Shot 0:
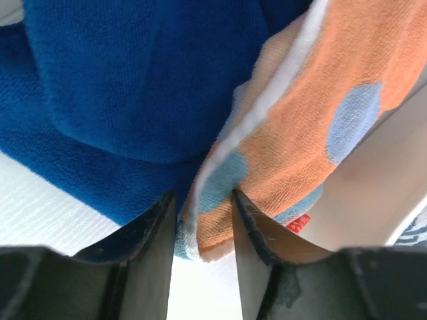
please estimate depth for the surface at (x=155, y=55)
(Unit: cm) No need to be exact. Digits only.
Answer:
12
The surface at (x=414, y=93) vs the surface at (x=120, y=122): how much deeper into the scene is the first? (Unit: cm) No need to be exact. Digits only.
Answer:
15
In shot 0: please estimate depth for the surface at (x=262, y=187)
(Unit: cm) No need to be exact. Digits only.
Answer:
14
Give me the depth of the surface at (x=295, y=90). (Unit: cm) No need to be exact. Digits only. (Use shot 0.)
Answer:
12
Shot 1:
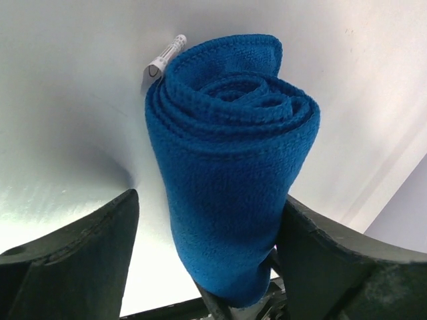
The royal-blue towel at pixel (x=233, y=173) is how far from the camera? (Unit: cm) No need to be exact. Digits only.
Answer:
10
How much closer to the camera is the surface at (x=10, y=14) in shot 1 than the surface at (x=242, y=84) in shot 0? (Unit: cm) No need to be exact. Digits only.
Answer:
6
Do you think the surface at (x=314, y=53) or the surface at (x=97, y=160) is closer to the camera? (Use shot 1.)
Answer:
surface at (x=97, y=160)
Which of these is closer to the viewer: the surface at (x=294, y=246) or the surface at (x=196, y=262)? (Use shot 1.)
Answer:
surface at (x=294, y=246)
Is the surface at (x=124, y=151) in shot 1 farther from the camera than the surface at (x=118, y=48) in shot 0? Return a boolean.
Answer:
True
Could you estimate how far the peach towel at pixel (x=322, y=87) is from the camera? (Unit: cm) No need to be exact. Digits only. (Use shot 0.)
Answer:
13
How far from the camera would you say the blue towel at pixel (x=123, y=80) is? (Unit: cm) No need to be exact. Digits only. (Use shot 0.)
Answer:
12
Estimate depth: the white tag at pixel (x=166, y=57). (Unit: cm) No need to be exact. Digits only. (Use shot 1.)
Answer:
12
